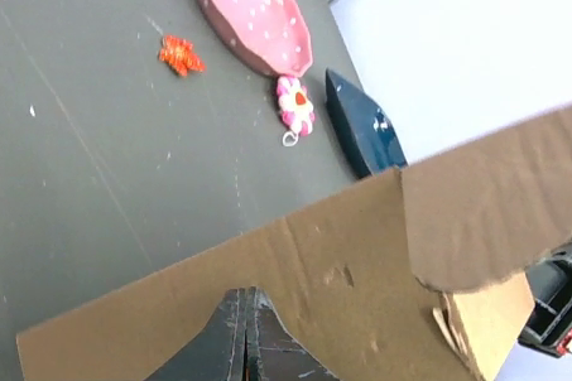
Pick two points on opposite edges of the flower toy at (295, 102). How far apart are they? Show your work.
Actual size ≈ 6.9 cm
Endpoints: (292, 77), (300, 136)
Size in pixels = √((300 - 292)² + (136 - 77)²) = 60 px
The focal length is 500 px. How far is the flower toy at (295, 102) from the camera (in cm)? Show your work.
Distance = focal length · actual size / size in pixels = 500 · 6.9 / 60 = 57.5 cm
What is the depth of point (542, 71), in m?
0.68
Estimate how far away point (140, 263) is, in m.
0.34
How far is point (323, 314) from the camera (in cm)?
14.0
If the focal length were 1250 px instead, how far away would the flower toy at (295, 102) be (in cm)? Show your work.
Distance = focal length · actual size / size in pixels = 1250 · 6.9 / 60 = 143.8 cm
